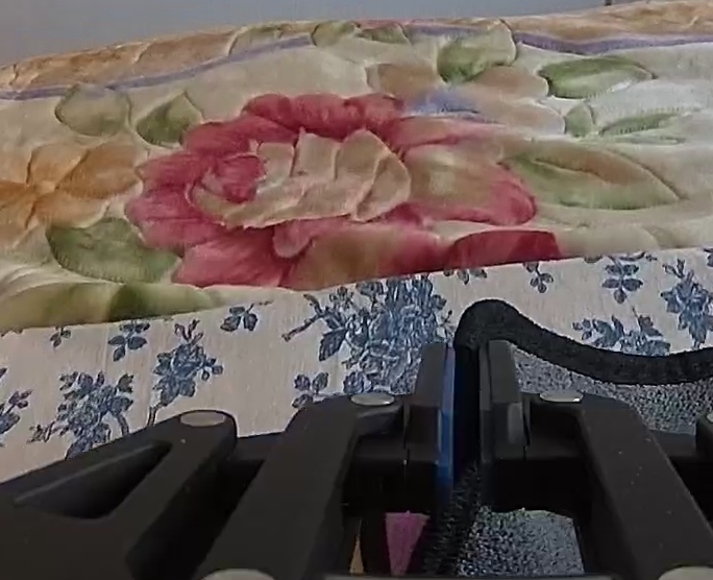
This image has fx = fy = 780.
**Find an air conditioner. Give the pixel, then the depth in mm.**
I can't tell, because I don't see any air conditioner.

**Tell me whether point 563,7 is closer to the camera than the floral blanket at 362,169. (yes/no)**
No.

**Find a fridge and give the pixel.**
I don't see a fridge.

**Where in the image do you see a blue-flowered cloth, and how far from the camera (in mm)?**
101,378, 329 millimetres

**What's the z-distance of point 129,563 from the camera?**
70 millimetres.

